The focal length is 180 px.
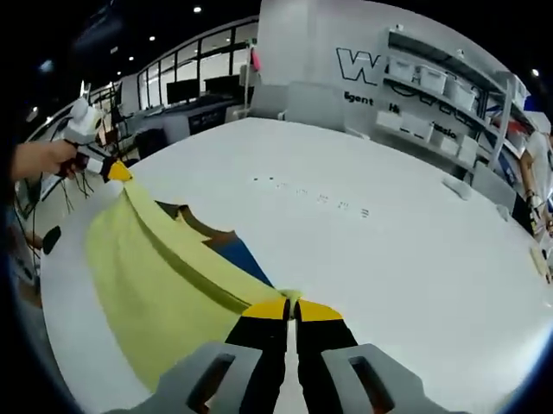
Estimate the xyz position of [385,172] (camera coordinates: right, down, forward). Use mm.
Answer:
(291, -129, 471)

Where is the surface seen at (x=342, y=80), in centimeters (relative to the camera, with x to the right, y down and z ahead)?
(72.6, -176.5, 181.7)

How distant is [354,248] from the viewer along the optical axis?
0.248m

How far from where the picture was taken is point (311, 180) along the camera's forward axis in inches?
15.31

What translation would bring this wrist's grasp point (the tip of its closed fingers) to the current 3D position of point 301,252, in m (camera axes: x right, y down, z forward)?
(0.009, -0.007, 0.112)

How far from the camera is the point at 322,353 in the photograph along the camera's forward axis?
5.4cm

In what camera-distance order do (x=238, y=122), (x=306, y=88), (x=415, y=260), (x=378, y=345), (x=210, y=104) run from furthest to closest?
1. (x=210, y=104)
2. (x=306, y=88)
3. (x=238, y=122)
4. (x=415, y=260)
5. (x=378, y=345)

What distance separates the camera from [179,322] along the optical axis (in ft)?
0.420

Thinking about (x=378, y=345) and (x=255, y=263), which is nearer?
(x=378, y=345)

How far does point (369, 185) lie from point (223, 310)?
38.8 centimetres

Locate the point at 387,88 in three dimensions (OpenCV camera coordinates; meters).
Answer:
(1.269, -1.610, 1.619)

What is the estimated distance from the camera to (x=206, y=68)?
271.5 centimetres

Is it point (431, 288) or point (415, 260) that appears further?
point (415, 260)

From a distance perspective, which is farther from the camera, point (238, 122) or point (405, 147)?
point (405, 147)

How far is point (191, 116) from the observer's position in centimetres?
165.0

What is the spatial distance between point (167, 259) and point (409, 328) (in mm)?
292

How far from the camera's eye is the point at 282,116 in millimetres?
1745

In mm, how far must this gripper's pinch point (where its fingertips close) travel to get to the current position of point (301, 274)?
87

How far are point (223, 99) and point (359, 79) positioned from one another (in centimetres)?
177.7

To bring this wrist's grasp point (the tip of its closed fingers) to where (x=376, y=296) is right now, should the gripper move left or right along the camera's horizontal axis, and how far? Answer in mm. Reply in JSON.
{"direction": "right", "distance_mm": 99}

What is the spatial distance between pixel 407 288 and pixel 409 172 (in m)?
0.460

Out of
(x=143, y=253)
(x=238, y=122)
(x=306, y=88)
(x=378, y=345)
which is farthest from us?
(x=306, y=88)

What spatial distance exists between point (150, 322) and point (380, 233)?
340 millimetres

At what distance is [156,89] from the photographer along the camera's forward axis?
10.668 feet

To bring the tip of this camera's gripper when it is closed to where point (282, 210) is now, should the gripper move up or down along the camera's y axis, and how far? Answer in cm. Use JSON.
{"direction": "up", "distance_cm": 6.4}

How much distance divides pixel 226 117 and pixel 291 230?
2.278 metres

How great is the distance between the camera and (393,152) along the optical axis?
25.69 inches
